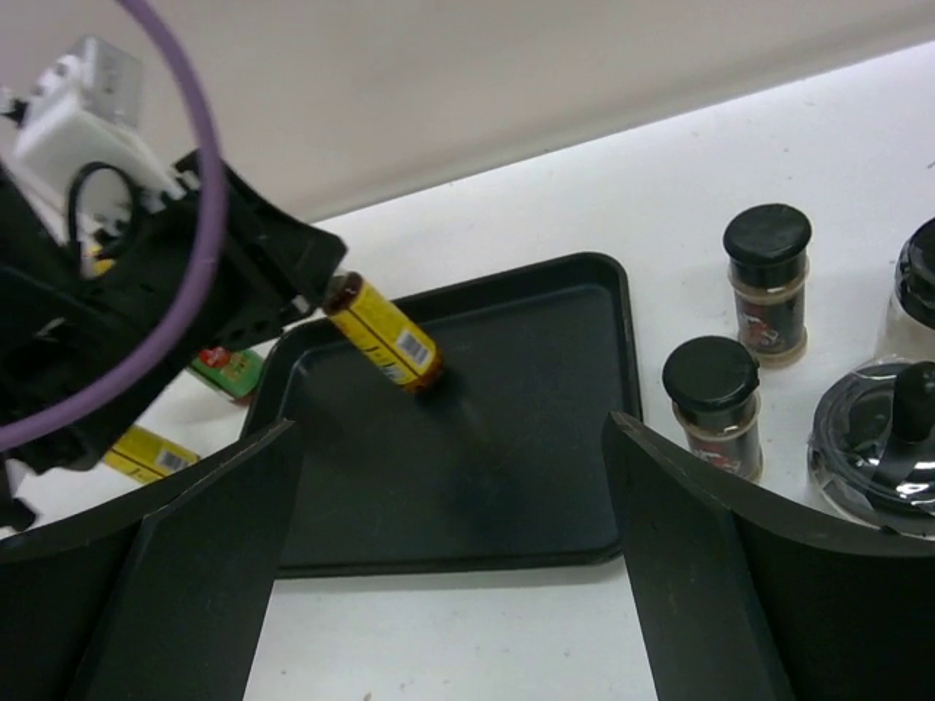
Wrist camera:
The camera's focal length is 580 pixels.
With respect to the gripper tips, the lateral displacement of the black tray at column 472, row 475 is 0.8 cm right.
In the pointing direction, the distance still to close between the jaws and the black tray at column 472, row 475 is 11.6 cm.
